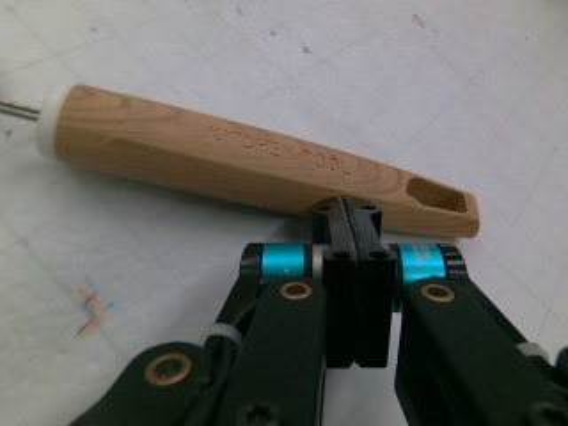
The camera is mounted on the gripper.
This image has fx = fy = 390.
Operator: Could you tell me the width of the wooden handle at 146,141? Roughly is fine.
Robot: 0.02 metres
Operator: Please, the length of the wooden handle at 146,141?
(A) 0.11 metres
(B) 0.06 metres
Robot: (A)
Operator: how far away is the wooden handle at 146,141 from the camera in this shot
(A) 0.06 metres
(B) 0.09 metres
Robot: (B)
